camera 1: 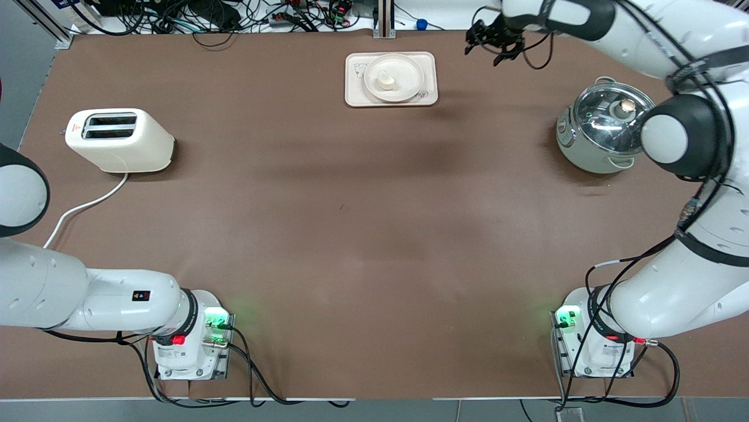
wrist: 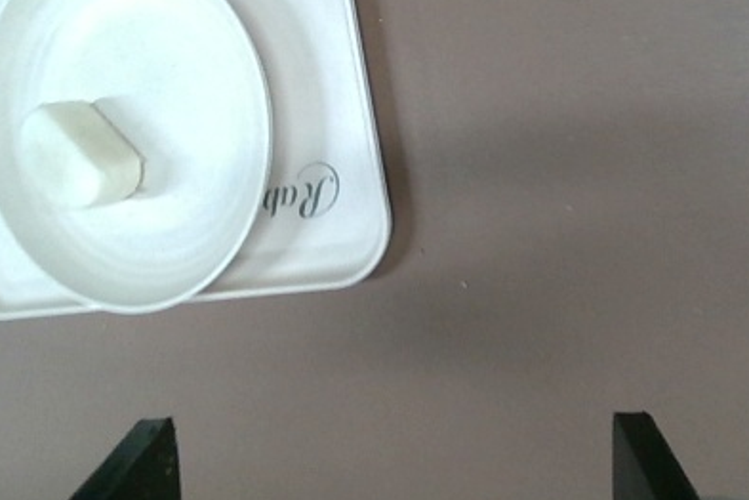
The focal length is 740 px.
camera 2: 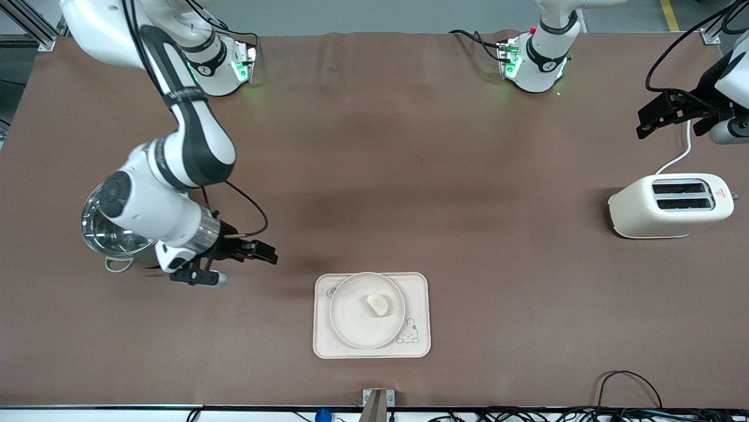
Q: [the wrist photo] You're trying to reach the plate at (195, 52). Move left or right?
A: Left
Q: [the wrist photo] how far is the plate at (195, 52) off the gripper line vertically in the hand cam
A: Up: 9.0 centimeters
